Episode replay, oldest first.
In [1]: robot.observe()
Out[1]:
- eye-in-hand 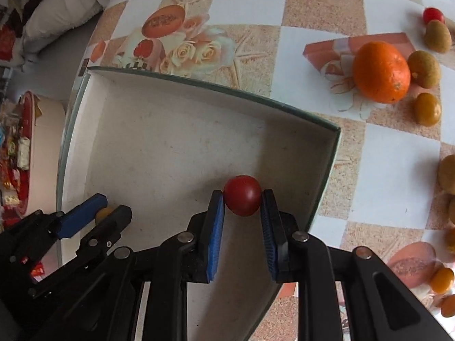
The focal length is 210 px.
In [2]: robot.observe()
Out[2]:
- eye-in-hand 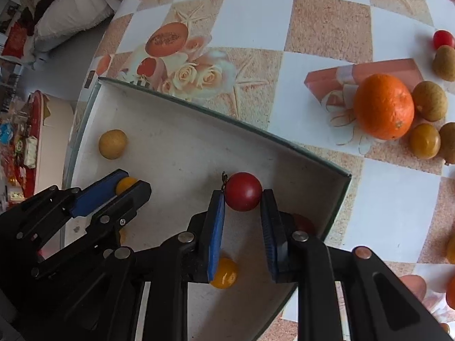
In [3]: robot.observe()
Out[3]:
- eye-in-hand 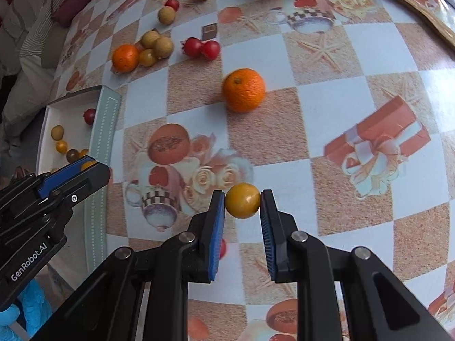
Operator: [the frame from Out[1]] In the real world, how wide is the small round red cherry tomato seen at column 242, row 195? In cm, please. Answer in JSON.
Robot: {"answer_cm": 2.0}
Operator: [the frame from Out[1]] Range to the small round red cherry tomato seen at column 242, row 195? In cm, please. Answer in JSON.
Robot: {"answer_cm": 11.0}
